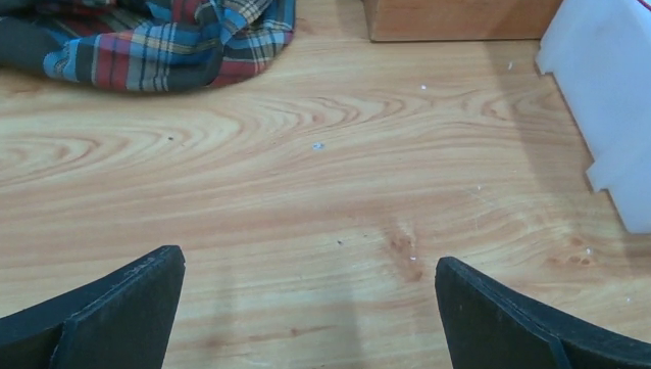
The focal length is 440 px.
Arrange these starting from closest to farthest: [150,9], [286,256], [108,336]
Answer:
[108,336], [286,256], [150,9]

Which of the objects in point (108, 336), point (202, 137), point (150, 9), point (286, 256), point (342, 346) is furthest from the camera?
point (150, 9)

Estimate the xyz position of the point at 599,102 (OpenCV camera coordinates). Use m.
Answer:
(0.151, -0.045, 0.248)

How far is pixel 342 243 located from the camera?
0.226 meters

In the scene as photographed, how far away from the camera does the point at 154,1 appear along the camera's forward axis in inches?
11.25

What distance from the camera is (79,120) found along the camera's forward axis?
264 millimetres

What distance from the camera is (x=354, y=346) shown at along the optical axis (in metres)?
0.199

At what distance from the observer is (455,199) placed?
24.3 centimetres

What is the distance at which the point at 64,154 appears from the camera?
250 millimetres

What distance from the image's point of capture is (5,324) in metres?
0.080

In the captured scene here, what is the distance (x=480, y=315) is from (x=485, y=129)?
0.182 metres

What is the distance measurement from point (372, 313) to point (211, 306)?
0.077m

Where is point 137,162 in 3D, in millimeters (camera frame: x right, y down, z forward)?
(-108, -13, 249)

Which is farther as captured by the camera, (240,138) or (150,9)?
(150,9)

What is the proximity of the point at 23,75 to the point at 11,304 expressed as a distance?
157 millimetres

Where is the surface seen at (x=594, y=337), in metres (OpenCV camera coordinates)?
(0.050, 0.029, 0.082)

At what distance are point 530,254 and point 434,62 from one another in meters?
0.141

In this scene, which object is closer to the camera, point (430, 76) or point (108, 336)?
point (108, 336)

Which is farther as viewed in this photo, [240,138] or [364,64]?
[364,64]

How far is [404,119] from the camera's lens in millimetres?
273

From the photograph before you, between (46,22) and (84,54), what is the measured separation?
1.65 inches

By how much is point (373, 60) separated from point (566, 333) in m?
0.243

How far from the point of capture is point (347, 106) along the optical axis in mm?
277
